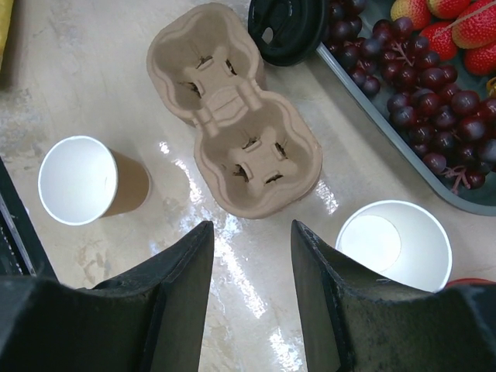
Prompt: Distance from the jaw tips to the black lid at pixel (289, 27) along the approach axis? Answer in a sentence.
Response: In the gripper's forward direction, the gap from the tips to the black lid at pixel (289, 27) measures 21.3 cm.

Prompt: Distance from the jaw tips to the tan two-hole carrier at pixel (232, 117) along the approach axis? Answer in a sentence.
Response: In the gripper's forward direction, the gap from the tips to the tan two-hole carrier at pixel (232, 117) measures 15.1 cm.

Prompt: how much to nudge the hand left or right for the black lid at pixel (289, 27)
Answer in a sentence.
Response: The left/right displacement of the black lid at pixel (289, 27) relative to the tool tip is 3.4 cm right.

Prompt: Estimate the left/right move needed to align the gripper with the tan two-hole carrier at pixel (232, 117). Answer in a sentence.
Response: The left/right displacement of the tan two-hole carrier at pixel (232, 117) relative to the tool tip is 1.9 cm left.

